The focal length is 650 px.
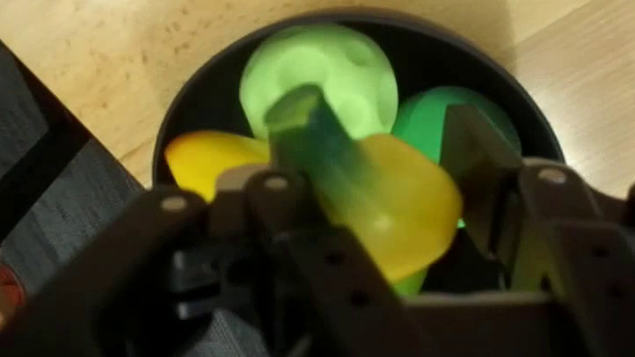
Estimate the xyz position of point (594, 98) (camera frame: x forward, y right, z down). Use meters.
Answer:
(0.304, 0.128, -0.037)

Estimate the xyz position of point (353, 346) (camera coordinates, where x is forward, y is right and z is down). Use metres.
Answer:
(0.078, 0.004, 0.020)

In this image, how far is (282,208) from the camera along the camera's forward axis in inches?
4.50

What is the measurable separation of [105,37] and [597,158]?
9.92 inches

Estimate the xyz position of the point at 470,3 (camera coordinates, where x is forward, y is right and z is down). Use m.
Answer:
(0.290, 0.069, -0.079)

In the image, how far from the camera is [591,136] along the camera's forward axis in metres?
0.314

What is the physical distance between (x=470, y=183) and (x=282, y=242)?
0.066 m

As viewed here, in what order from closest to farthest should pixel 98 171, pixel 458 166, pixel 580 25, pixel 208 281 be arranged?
1. pixel 208 281
2. pixel 458 166
3. pixel 580 25
4. pixel 98 171

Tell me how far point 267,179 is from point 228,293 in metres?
0.023

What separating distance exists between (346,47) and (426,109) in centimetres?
4.5

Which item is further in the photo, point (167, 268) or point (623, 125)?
point (623, 125)

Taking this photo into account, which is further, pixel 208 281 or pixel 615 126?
pixel 615 126

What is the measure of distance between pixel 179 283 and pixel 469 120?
0.082 m

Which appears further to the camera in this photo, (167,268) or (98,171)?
(98,171)

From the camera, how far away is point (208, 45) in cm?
32.1

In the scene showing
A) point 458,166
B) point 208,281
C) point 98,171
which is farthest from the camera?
point 98,171

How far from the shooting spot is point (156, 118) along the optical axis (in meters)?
0.346

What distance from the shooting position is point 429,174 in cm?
14.8

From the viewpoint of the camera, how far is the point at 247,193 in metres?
0.120

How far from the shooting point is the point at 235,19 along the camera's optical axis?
31.1 cm

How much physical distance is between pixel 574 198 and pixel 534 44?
0.194 m

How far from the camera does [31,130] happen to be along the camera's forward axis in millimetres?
1361

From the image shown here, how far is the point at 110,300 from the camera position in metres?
0.094
